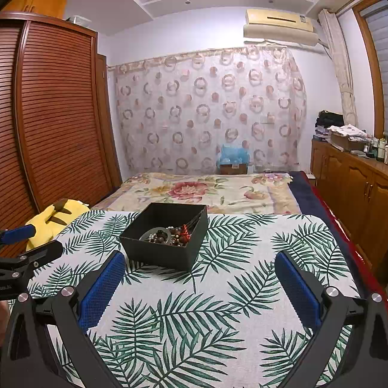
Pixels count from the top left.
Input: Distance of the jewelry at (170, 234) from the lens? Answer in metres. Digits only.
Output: 0.331
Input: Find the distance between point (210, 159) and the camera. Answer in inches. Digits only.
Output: 86.2
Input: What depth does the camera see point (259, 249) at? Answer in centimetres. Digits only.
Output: 30.6
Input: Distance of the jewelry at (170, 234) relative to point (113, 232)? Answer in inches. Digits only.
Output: 6.8
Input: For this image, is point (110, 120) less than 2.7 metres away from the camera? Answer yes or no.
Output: Yes.
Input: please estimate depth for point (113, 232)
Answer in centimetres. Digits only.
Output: 40.9
